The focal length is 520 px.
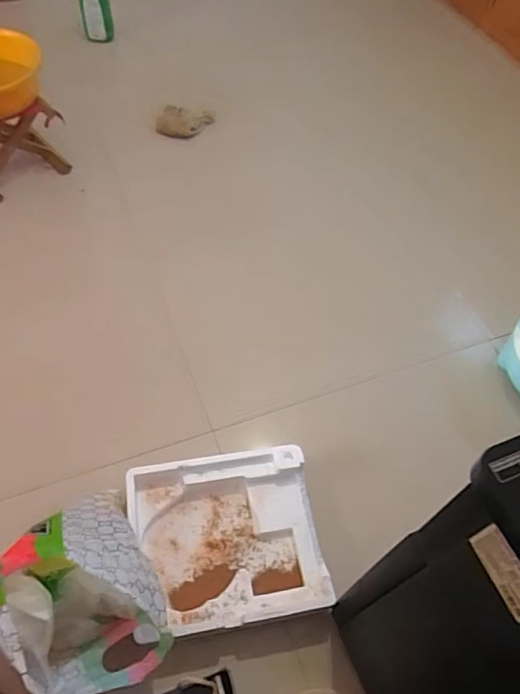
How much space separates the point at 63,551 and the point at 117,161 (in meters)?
1.373

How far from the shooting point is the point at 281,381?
1.939 meters

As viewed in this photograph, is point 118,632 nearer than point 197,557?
Yes

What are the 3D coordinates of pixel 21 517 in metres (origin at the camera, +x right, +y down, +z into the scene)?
(-0.518, 0.370, 1.136)

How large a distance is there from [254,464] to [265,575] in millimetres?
216

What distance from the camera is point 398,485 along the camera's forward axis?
110.1 cm

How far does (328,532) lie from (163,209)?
4.084ft

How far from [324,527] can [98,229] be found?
1328 mm

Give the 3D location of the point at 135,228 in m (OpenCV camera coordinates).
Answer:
(-0.442, -0.422, 1.872)

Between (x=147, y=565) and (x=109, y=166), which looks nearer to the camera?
(x=147, y=565)

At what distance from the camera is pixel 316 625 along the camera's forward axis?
3.347 feet

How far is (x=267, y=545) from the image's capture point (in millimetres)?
1065

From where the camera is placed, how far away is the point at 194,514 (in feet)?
3.600

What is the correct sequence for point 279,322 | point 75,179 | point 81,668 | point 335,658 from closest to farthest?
point 81,668 → point 335,658 → point 75,179 → point 279,322

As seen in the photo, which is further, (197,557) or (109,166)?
(109,166)

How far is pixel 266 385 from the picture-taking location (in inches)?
75.77

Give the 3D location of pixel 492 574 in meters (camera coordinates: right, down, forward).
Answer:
(0.203, 0.198, 0.454)

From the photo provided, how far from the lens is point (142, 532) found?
105.5 centimetres

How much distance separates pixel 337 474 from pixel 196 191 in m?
1.106

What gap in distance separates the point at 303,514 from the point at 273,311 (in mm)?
963

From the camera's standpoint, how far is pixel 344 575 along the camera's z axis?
1.009m

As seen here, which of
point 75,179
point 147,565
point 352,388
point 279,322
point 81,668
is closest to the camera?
point 81,668

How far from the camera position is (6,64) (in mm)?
1623
